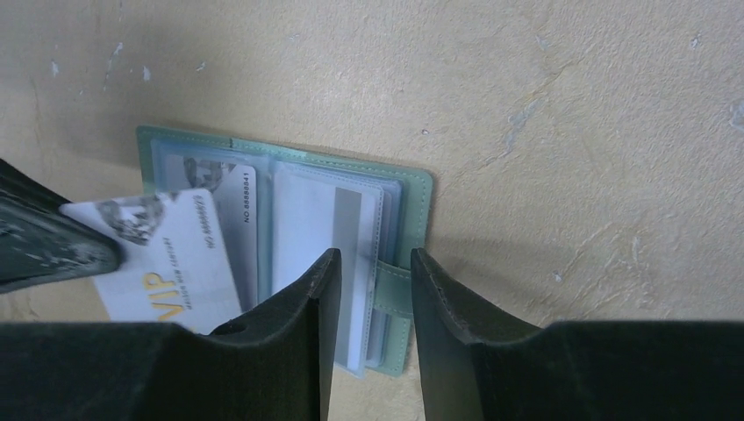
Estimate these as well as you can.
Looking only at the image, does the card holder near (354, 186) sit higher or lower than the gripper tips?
Higher.

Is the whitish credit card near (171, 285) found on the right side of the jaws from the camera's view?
no

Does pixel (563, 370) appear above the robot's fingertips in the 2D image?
No.

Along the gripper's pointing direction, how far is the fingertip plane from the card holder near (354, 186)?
About 2.4 cm.

